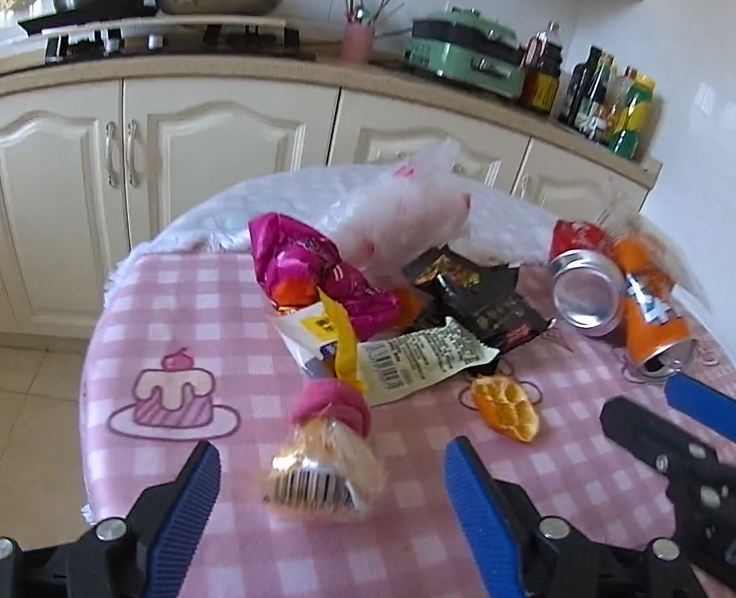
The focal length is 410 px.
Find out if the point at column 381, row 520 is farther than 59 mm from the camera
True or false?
true

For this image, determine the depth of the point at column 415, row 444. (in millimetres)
166 mm

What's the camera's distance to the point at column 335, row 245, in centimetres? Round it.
21 cm

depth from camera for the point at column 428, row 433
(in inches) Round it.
7 in

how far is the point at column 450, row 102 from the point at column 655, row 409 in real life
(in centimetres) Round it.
67 cm

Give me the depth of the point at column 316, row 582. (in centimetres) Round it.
11 cm

